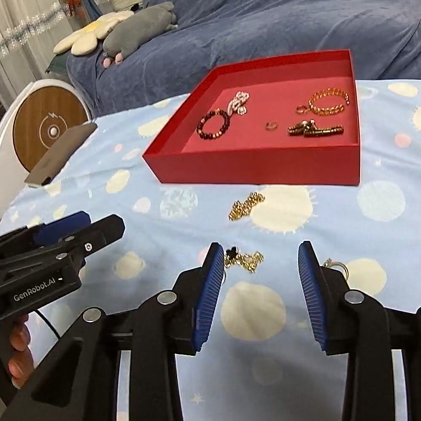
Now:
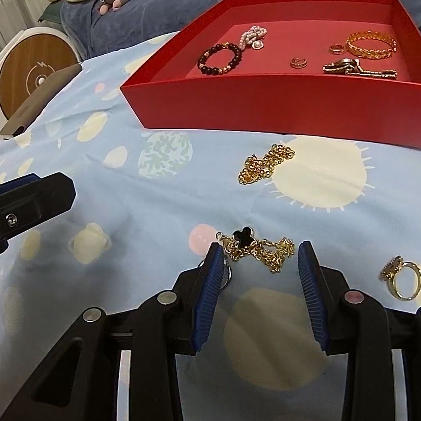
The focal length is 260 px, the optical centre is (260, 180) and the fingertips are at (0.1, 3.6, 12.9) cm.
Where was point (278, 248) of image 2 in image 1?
[253, 258]
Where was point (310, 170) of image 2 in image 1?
[275, 208]
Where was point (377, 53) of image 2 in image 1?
[331, 110]
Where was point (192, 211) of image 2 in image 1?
[199, 240]
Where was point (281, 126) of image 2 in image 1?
[257, 179]
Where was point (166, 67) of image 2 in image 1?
[173, 134]
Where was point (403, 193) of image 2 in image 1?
[337, 218]
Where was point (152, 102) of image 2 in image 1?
[166, 166]
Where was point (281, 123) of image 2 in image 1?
[257, 177]
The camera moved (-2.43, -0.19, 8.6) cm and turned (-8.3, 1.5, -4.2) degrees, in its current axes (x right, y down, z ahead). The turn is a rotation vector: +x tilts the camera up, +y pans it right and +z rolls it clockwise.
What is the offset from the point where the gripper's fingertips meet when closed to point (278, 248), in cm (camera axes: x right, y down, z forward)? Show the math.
Match in image 1: (253, 258)
Lens distortion: small
With the camera's turn undone = (253, 258) rotated by (8.3, -1.5, 4.2) degrees = (242, 218)
Shift in x = 242 - 278 = -36 px
Pixels from centre = 242 - 260 = -18 px
Depth = (focal length * move right - pixels from centre * move ahead) / shift = (260 * (-2.43) - (-18) * 8.6) / (-36) = (-631.8 - (-154.8)) / (-36) = -477 / (-36) = 13.2 cm
Right of the camera = (x - centre x) * depth / focal length = (278 - 260) * 13.2 / 260 = 0.9 cm
Down from the camera = (y - centre y) * depth / focal length = (248 - 180) * 13.2 / 260 = 3.5 cm
Offset = (right, down, depth) - fingertips = (0.9, 3.5, 13.2) - (0.1, 3.6, 12.9) = (0.8, -0.1, 0.3) cm
Between the fingers? yes
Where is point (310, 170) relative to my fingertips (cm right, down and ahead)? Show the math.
Match in image 1: (275, 208)
Lens distortion: small
With the camera's turn undone = (275, 208) rotated by (8.3, -1.5, 4.2) degrees = (267, 171)
Shift in x = 267 - 310 = -43 px
Pixels from centre = 267 - 260 = 7 px
Depth = (focal length * move right - pixels from centre * move ahead) / shift = (260 * (-2.43) - 7 * 8.6) / (-43) = (-631.8 - 60.2) / (-43) = -692 / (-43) = 16.1 cm
Right of the camera = (x - centre x) * depth / focal length = (310 - 260) * 16.1 / 260 = 3.1 cm
Down from the camera = (y - centre y) * depth / focal length = (170 - 180) * 16.1 / 260 = -0.6 cm
Offset = (right, down, depth) - fingertips = (3.1, -0.6, 16.1) - (0.1, 3.6, 12.9) = (3.0, -4.2, 3.2) cm
Between the fingers? no
